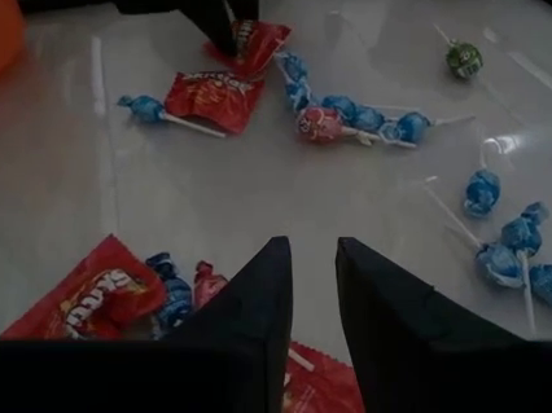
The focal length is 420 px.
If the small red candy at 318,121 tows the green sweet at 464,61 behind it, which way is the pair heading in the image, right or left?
Left
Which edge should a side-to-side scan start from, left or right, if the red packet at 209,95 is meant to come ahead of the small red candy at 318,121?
Left
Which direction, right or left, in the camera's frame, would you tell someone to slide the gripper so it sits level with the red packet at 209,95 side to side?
Left
